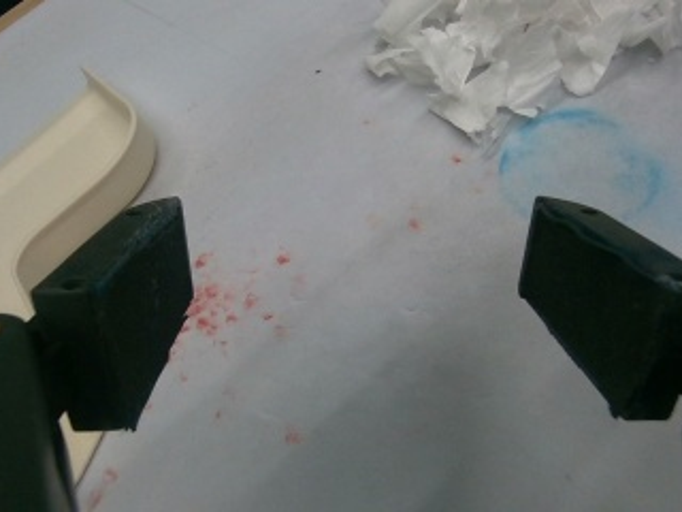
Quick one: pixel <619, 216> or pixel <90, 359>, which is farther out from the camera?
pixel <619, 216>

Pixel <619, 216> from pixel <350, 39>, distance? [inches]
5.5

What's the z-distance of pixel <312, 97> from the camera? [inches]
7.8

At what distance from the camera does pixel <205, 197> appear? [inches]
7.2

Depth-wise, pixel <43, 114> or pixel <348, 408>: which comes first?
pixel <348, 408>

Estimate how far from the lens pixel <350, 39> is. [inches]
8.4

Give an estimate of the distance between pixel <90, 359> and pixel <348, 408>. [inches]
2.9

